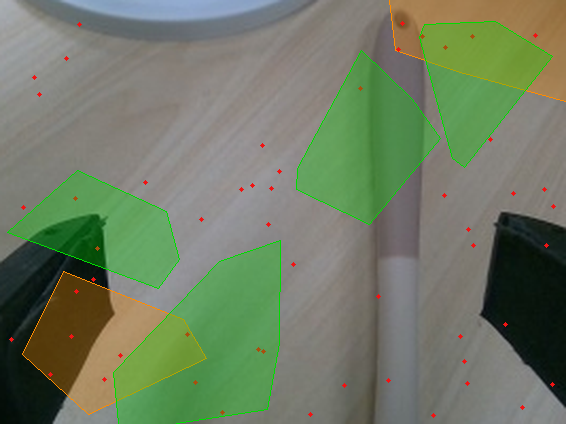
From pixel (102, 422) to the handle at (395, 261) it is 12.1cm.
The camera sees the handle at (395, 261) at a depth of 18.5cm.
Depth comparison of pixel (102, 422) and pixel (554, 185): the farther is pixel (554, 185).
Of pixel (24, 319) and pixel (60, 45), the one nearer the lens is pixel (24, 319).
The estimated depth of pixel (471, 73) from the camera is 23.4cm.
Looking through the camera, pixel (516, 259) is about 9.0cm away.
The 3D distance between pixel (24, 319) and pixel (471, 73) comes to 23.0cm.
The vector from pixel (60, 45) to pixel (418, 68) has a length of 16.6cm.
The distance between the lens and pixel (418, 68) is 21.6cm.
